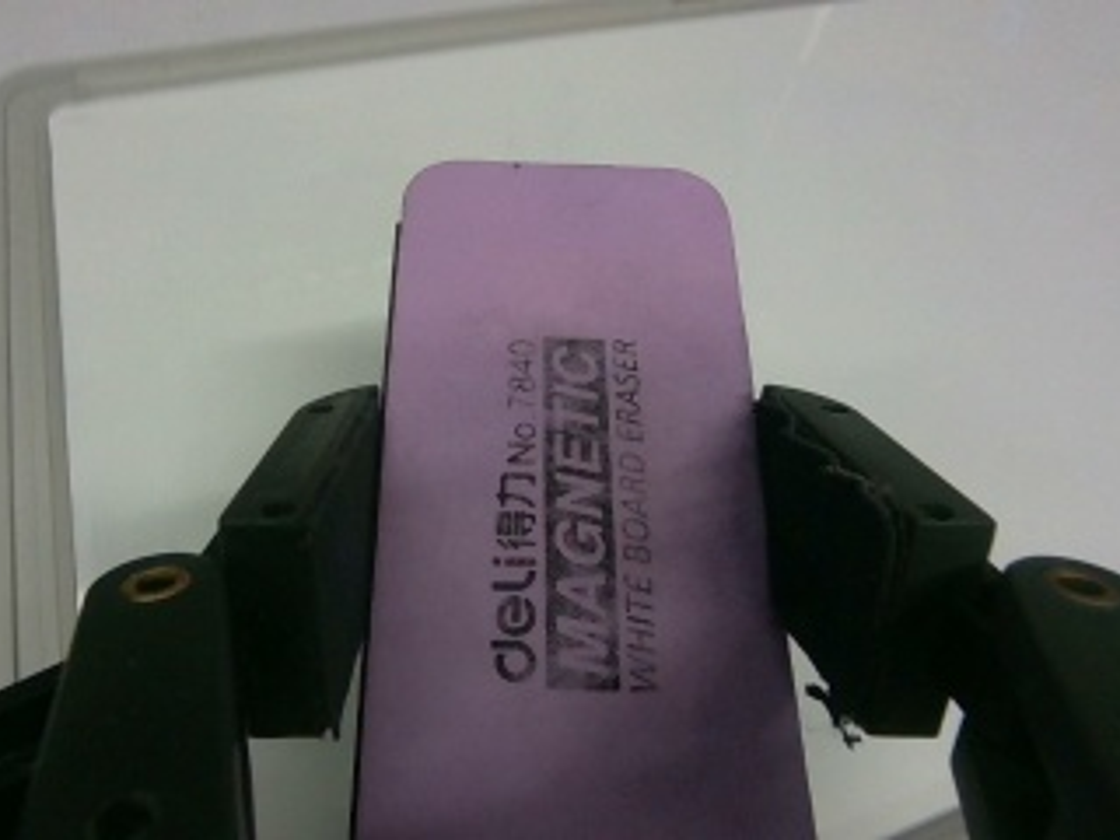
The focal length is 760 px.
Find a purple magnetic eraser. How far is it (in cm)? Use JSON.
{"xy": [582, 705], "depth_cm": 7.8}
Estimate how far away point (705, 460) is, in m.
0.09
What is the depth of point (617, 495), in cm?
8.8
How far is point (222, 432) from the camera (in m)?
0.17
